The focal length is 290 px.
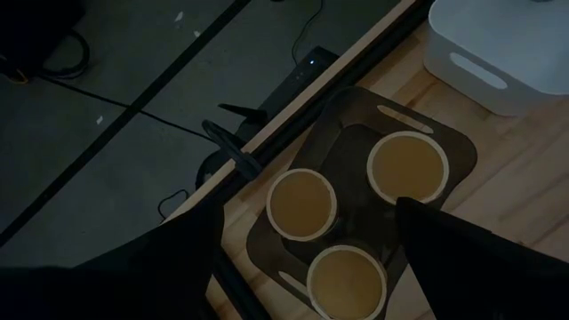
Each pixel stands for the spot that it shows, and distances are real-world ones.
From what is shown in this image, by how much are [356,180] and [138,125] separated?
4.780 feet

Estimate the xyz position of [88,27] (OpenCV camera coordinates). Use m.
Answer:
(-1.203, -0.824, 1.728)

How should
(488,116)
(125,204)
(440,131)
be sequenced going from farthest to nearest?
1. (125,204)
2. (488,116)
3. (440,131)

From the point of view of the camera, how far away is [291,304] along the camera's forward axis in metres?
0.330

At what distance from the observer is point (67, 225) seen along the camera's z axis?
149.3 cm

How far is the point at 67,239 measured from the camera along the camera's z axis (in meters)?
1.477

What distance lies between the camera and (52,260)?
4.848 feet

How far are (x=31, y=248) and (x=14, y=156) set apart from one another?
0.580 metres

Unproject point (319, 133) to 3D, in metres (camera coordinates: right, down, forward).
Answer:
(0.037, -0.032, 0.320)

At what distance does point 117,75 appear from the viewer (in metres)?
1.596

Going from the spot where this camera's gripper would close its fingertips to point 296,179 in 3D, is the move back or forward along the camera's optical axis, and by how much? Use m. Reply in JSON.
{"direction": "forward", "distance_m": 0.126}

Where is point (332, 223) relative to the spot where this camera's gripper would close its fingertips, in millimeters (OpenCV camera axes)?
(25, 27, 110)

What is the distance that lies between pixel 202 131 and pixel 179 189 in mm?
300

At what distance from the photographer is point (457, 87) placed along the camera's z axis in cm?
31.7

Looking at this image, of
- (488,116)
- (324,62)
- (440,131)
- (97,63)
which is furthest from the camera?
(97,63)

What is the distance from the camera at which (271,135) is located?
1.184 feet

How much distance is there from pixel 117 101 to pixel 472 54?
1.717 m

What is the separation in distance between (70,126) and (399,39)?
73.53 inches

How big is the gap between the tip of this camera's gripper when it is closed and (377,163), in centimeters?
12.6

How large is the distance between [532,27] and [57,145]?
204.5 cm

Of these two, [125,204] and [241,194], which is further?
[125,204]

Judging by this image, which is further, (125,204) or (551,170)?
(125,204)

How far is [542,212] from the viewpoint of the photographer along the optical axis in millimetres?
282

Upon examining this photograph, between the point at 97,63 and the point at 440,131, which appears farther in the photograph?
the point at 97,63

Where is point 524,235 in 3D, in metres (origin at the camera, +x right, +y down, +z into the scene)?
(0.236, 0.072, 0.282)

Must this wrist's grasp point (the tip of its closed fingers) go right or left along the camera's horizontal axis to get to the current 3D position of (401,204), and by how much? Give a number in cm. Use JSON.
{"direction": "right", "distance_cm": 3.1}

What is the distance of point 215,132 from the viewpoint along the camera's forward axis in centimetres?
34.6
